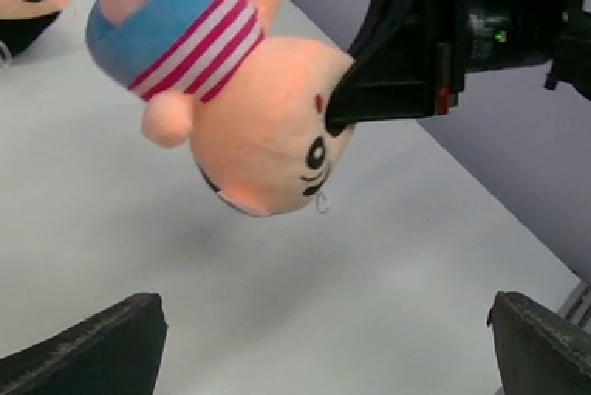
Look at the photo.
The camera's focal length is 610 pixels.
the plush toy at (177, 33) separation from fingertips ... 222 mm.
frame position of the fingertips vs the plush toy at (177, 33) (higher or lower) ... Lower.
